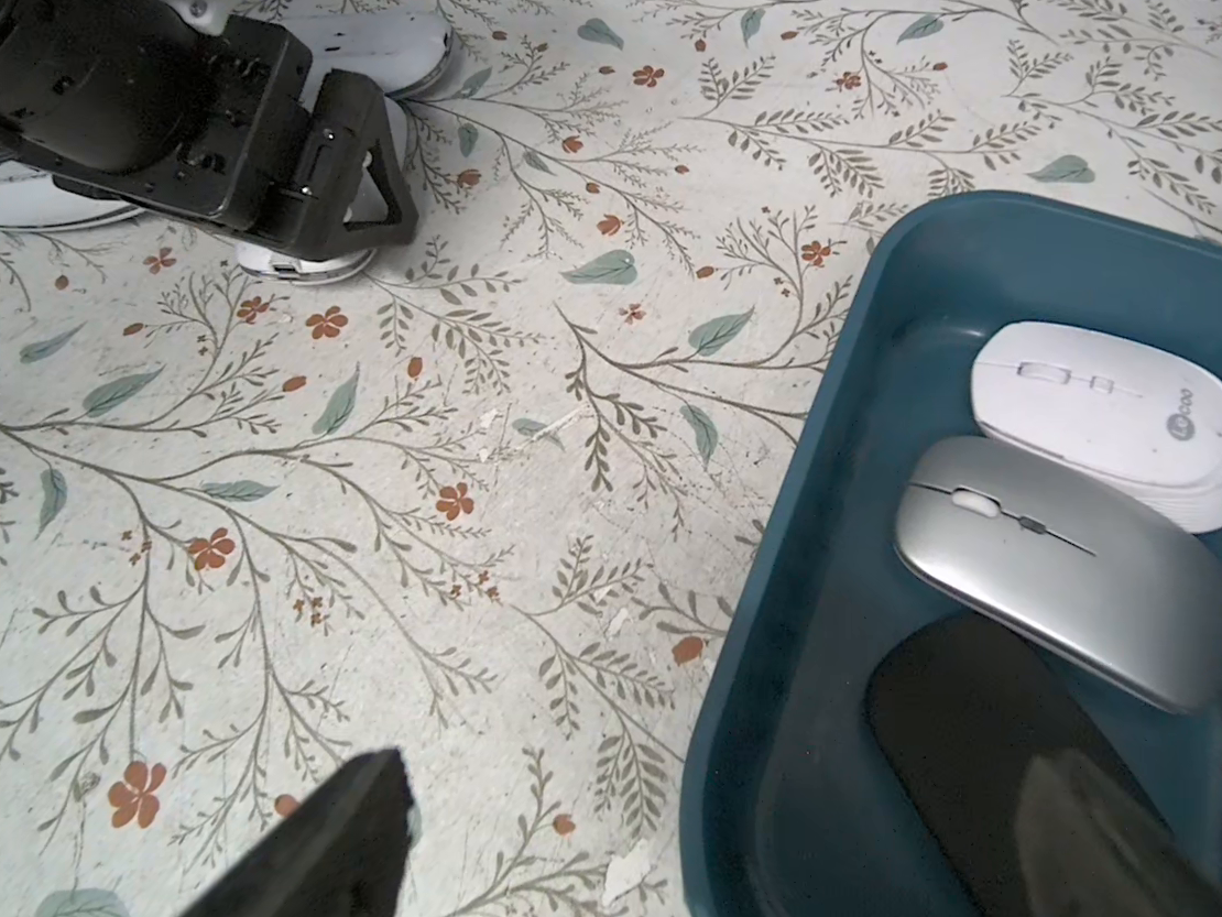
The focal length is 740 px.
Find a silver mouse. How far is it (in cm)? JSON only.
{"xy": [1070, 568], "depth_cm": 23.5}
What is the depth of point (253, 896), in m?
0.07
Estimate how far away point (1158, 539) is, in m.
0.24
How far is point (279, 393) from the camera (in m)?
0.31
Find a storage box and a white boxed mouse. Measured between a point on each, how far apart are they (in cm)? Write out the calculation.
Storage box: pixel (1125, 271), depth ≈ 26.4 cm
White boxed mouse: pixel (1114, 419), depth ≈ 25.7 cm
Offset in the image plane ≈ 5.0 cm
Depth offset = 26.4 − 25.7 = 0.7 cm
Total distance = √(offset in the image plane² + depth offset²) = √(5.0² + 0.7²) = 5.0 cm
